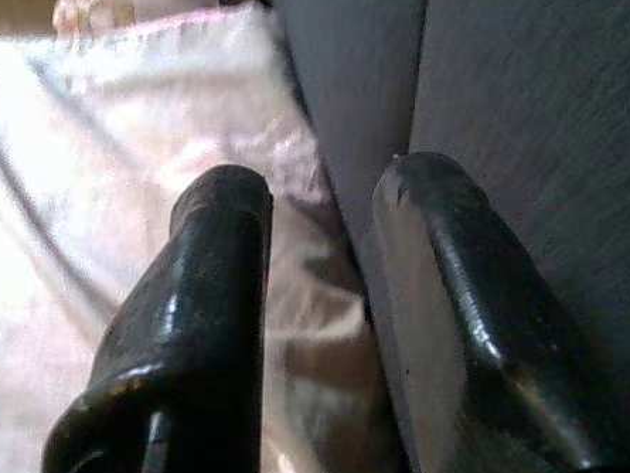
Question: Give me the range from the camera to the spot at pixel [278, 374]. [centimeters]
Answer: About 24.8 cm

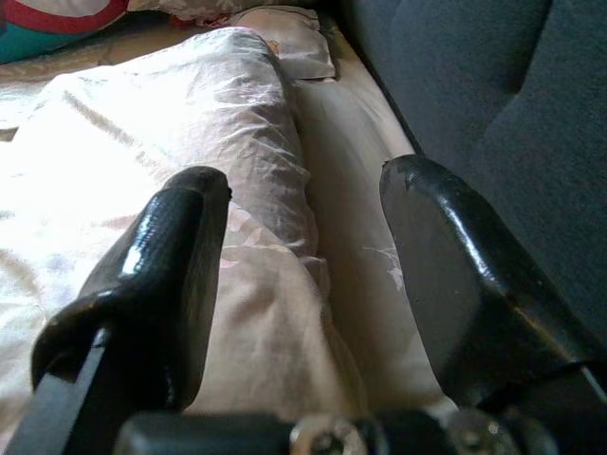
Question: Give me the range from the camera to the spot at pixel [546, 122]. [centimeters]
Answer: About 24.6 cm

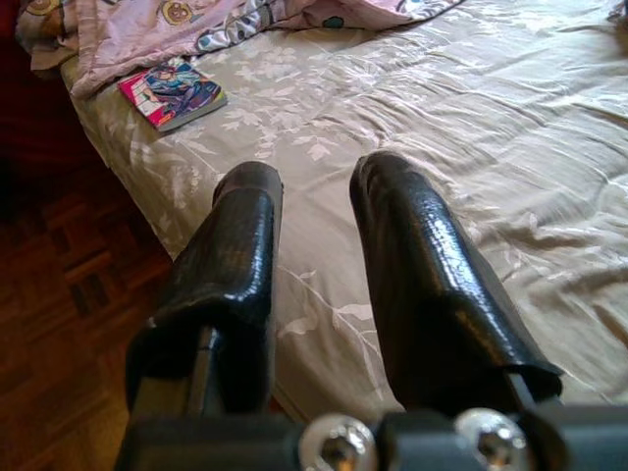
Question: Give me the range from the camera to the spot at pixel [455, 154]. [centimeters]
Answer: About 60.1 cm

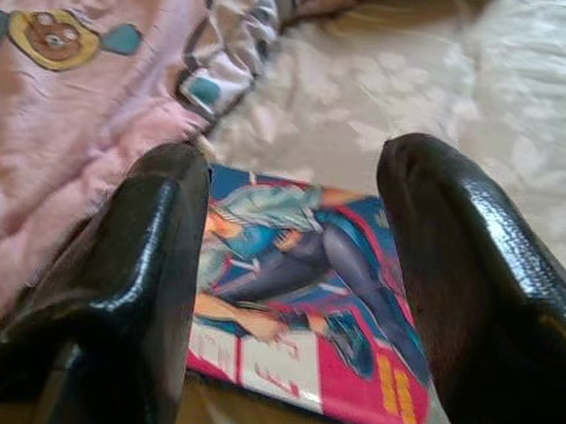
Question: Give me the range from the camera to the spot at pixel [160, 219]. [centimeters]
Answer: About 6.5 cm

